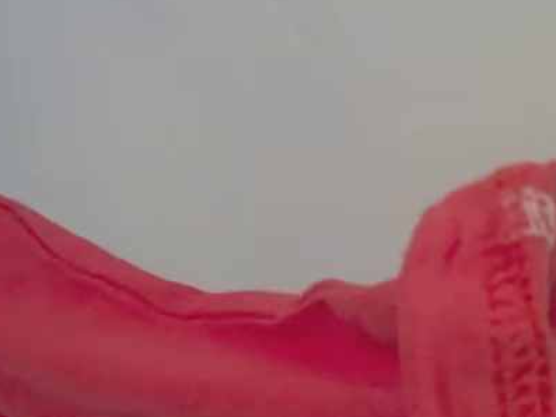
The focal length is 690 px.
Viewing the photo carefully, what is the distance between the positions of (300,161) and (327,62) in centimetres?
6.4

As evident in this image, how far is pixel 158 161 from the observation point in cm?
47.5

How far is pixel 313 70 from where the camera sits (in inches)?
15.35

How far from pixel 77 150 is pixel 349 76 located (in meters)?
0.200

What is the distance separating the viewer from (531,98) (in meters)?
0.330

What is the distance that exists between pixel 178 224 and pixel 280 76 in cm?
13.8

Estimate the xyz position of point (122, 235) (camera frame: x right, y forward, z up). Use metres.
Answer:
(-0.099, 0.523, -0.021)

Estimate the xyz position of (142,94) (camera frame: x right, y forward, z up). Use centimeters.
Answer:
(-7.3, 45.5, 6.4)

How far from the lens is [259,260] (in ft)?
1.557

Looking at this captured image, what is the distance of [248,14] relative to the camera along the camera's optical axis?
39.4 centimetres

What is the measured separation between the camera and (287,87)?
1.320 ft

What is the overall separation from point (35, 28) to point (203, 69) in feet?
0.350

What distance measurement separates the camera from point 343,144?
402mm

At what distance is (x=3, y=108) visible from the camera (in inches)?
20.22

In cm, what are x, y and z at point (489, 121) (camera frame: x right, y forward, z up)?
(10.4, 34.8, 4.6)

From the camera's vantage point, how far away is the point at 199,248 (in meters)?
0.494
